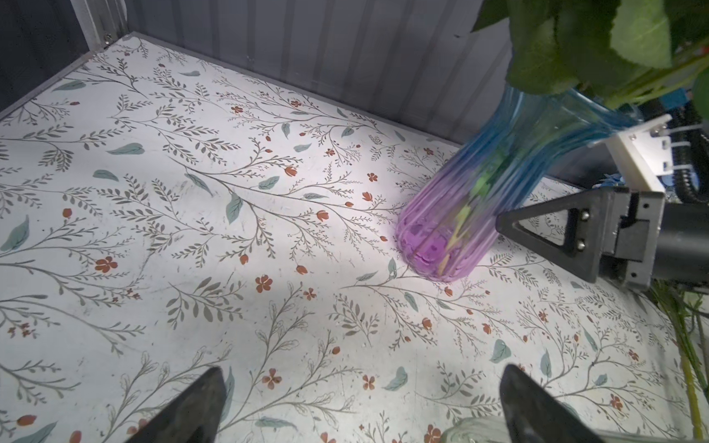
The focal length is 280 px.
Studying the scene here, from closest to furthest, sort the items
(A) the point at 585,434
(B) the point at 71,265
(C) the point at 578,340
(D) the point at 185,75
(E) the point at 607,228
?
(A) the point at 585,434 → (E) the point at 607,228 → (B) the point at 71,265 → (C) the point at 578,340 → (D) the point at 185,75

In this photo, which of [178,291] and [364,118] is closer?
[178,291]

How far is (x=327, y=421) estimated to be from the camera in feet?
0.73

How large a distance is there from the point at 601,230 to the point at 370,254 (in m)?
0.21

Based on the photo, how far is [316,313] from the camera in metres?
0.27

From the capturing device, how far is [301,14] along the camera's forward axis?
0.43 meters

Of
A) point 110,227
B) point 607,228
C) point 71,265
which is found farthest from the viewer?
point 110,227

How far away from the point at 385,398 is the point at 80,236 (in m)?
0.30

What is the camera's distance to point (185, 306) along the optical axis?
23.9 centimetres

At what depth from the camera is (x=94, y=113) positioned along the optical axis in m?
0.33

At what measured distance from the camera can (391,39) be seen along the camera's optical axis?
0.45 metres

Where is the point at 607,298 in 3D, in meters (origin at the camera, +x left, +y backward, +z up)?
(-0.382, -0.406, -0.109)

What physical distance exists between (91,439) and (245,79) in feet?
1.42

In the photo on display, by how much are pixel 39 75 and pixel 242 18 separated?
0.898ft

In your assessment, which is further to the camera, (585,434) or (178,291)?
(178,291)

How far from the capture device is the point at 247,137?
37.6cm

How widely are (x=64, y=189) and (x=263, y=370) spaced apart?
24.5cm

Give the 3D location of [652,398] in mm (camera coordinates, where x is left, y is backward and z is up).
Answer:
(-362, -326, -201)

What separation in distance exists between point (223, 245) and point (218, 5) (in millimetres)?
373

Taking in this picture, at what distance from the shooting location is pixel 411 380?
0.845 feet

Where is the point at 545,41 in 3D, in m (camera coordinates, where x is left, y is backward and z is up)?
(-0.110, -0.156, 0.096)

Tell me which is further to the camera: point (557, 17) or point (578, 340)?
point (578, 340)

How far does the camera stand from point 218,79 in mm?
428
